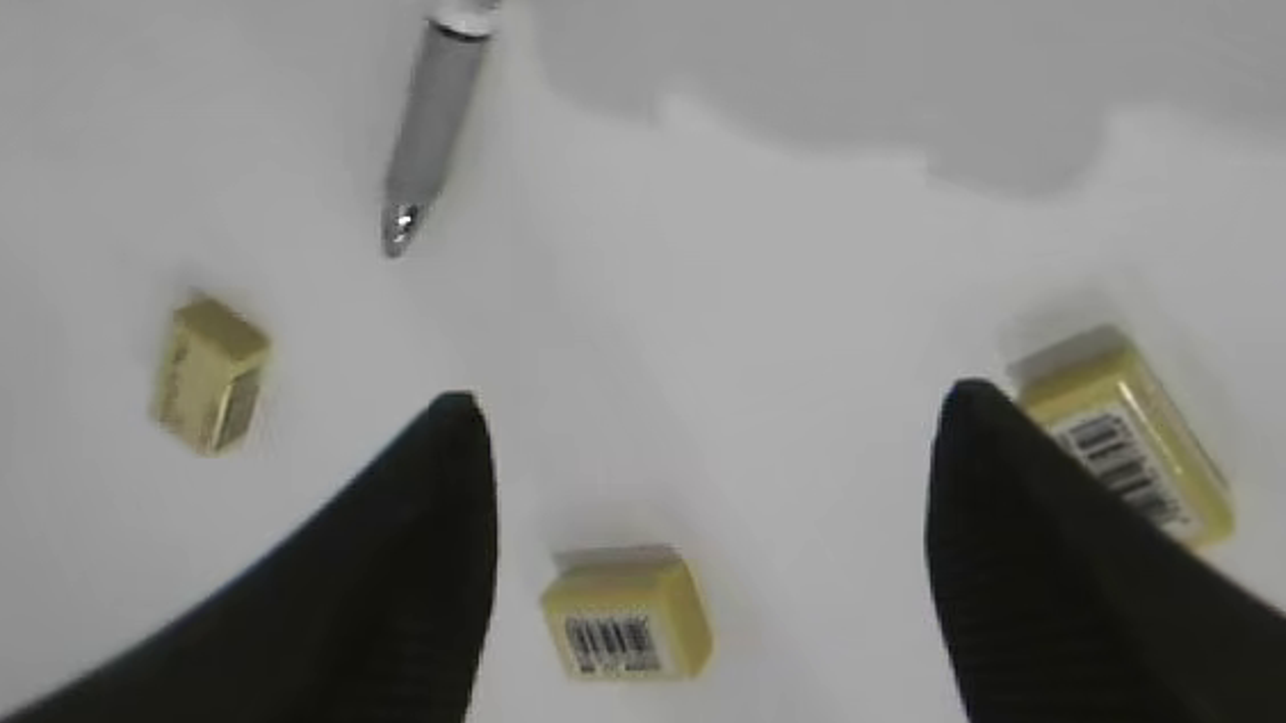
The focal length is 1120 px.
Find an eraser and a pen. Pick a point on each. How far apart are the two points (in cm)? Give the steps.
Eraser: at (625, 614), depth ≈ 23.1 cm
Pen: at (466, 28), depth ≈ 21.4 cm
Gap across the image ≈ 12.1 cm
Depth gap = 23.1 − 21.4 = 1.7 cm
Distance = √(gap across the image² + depth gap²) = √(12.1² + 1.7²) = 12.2 cm
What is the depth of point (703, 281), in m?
0.213
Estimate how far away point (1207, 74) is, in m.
0.170
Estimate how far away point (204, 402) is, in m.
0.265
